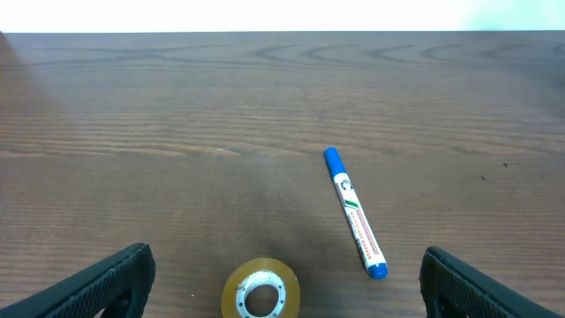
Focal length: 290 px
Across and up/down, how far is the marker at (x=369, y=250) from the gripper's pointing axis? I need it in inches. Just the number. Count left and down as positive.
[-2.7, 3.7]
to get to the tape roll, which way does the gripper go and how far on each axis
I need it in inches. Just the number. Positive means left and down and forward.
[0.6, 3.9, 3.4]
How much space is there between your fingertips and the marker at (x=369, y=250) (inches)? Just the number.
6.2
